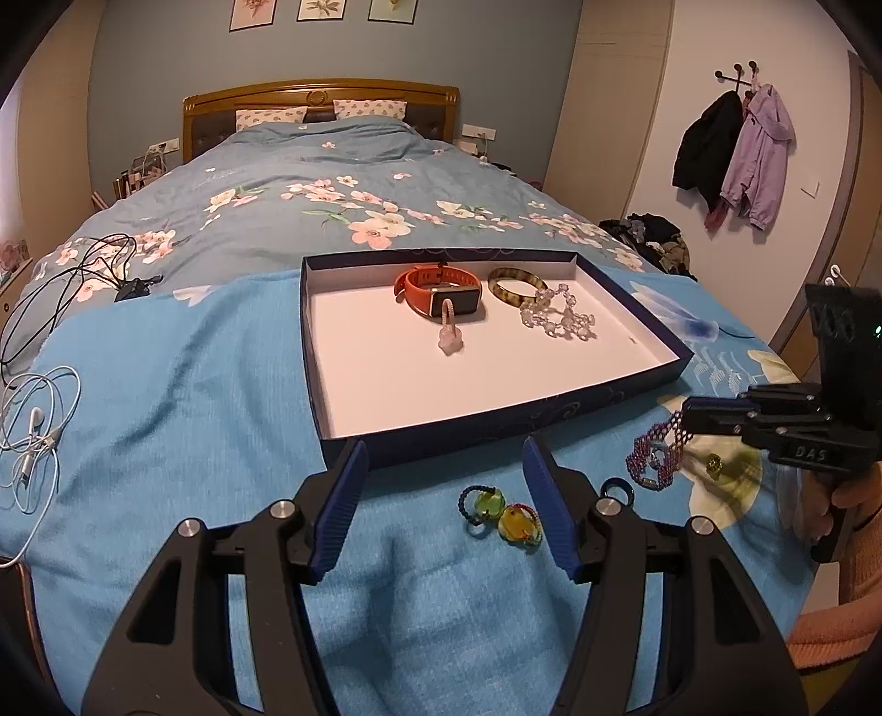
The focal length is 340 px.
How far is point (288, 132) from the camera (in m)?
1.363
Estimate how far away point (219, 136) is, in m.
1.385
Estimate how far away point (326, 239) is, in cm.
46.5
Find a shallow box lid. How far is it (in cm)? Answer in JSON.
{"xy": [670, 370], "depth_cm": 23.3}
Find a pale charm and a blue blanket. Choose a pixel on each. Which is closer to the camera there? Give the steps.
Pale charm: at (451, 331), depth ≈ 23.8 cm
Blue blanket: at (166, 397), depth ≈ 15.8 cm
Compare the depths: 15.8 < 23.8
Answer: blue blanket
